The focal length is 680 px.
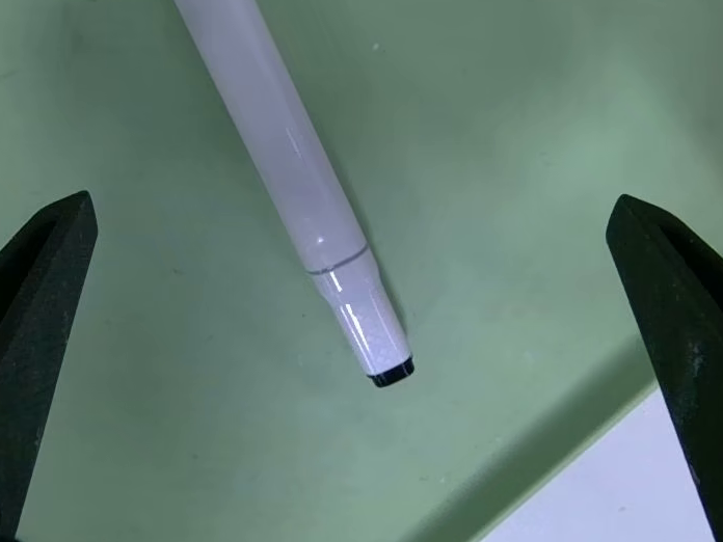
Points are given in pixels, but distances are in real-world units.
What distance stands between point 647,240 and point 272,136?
0.244 ft

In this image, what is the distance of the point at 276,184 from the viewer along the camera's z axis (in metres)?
0.147

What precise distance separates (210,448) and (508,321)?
0.285ft

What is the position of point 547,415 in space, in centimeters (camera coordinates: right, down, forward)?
(5.1, 4.0, 19.5)

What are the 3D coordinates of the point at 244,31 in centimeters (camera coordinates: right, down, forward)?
(-2.4, -4.8, 13.3)

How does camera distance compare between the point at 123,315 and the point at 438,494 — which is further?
the point at 438,494

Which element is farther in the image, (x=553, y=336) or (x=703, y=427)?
(x=553, y=336)

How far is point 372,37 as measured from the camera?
151 millimetres

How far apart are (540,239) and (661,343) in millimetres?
72

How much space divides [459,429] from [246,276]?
7.5cm

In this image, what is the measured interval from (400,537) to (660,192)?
4.72 inches

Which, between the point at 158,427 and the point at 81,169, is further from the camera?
the point at 158,427

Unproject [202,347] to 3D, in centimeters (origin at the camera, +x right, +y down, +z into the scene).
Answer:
(-4.1, 2.0, 17.2)

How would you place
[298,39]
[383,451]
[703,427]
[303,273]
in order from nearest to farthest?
[703,427] < [298,39] < [303,273] < [383,451]

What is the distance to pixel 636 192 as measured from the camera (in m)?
0.175

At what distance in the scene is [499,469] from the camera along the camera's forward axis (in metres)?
0.199

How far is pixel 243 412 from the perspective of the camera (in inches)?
7.09

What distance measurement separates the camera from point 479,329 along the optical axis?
18.2 cm

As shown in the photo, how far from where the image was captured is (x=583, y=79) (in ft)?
0.533

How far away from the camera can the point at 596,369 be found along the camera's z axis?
192 millimetres

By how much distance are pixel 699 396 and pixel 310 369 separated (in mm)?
102

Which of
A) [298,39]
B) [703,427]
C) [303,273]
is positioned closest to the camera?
[703,427]

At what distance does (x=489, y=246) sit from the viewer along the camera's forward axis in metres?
0.174
